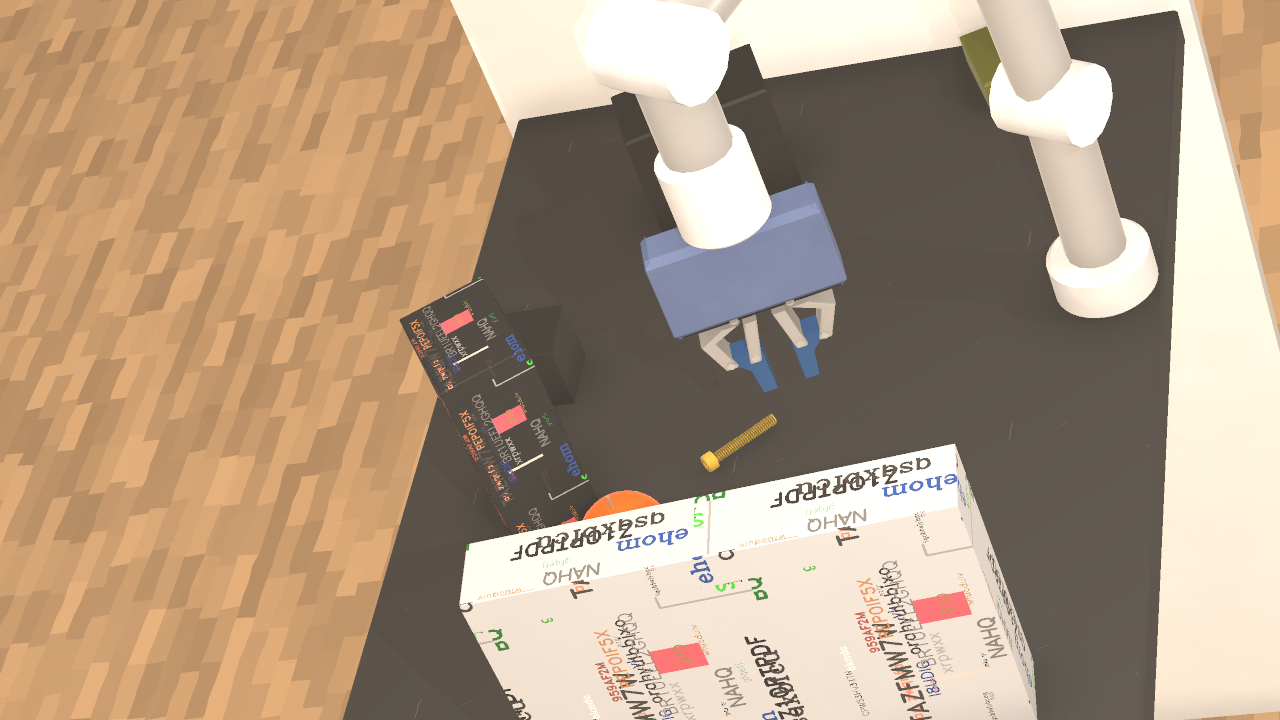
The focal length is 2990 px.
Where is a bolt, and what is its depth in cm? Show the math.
Position in the image: (735, 444)
Opposite edges: (704, 465), (775, 418)
Apparent span = sqrt((775 - 704)^2 + (465 - 418)^2) = 85 px
Physical span: about 5.9 cm
Depth = focal length * physical span / apparent span = 2990 * 5.9 / 85 = 207.5 cm
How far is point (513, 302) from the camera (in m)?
2.200
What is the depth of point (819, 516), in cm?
165.6
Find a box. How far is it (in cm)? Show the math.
Position in the image: (500, 409)
Opposite edges: (458, 435), (545, 391)
Apparent span = sqrt((545 - 458)^2 + (435 - 391)^2) = 97 px
Physical span: about 6.2 cm
Depth = focal length * physical span / apparent span = 2990 * 6.2 / 97 = 191.1 cm
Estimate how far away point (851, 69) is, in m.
2.275
